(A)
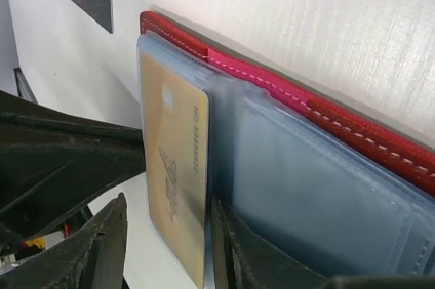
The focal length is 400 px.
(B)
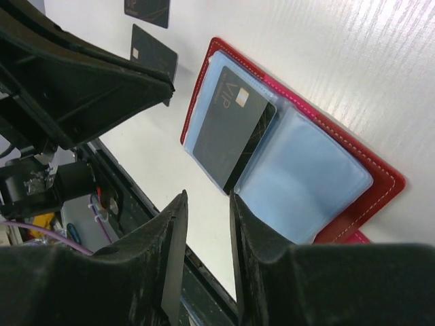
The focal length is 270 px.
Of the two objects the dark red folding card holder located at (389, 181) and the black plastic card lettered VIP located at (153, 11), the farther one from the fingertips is the black plastic card lettered VIP.
